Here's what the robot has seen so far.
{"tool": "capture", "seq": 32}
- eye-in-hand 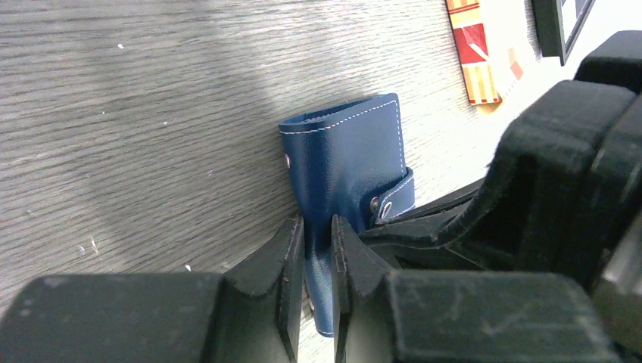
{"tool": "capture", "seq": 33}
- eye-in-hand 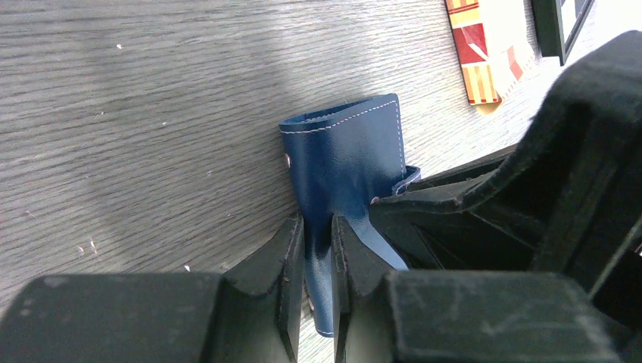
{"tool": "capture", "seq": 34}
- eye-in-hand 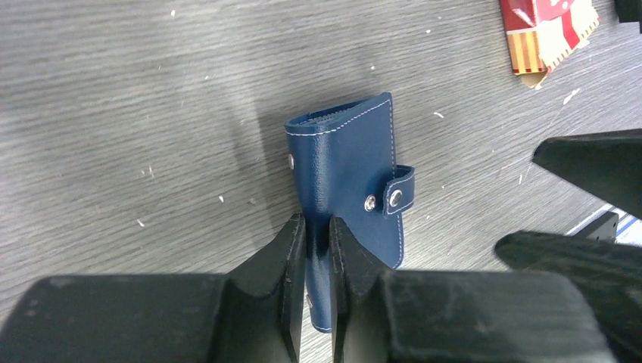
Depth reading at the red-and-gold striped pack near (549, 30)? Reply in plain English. Depth: 8.3 in.
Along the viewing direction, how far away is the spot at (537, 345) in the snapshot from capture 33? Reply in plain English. Roughly 1.2 in from the viewpoint.
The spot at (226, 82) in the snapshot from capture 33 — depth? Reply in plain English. Estimated at 4.9 in.
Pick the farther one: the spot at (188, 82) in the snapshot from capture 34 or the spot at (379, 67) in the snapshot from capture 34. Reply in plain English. The spot at (379, 67) in the snapshot from capture 34 is farther.
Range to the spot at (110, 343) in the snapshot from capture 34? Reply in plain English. Roughly 1.2 in.
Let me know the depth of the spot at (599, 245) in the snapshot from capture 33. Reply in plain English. That's 2.1 in.
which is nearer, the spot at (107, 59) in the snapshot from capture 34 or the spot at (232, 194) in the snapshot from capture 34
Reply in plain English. the spot at (107, 59) in the snapshot from capture 34
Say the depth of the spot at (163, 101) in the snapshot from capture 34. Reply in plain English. It's 5.1 in away.
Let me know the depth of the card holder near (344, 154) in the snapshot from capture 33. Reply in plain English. Looks like 5.5 in.
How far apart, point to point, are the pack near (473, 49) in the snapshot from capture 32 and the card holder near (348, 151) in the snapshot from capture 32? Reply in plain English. Estimated: 5.5 in.
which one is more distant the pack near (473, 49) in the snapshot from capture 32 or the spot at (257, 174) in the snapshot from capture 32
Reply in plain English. That's the pack near (473, 49) in the snapshot from capture 32.
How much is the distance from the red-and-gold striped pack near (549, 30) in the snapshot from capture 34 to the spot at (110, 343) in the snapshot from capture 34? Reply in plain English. The distance is about 10.7 in.
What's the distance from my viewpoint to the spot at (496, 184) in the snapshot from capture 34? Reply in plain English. I'd estimate 10.3 in.
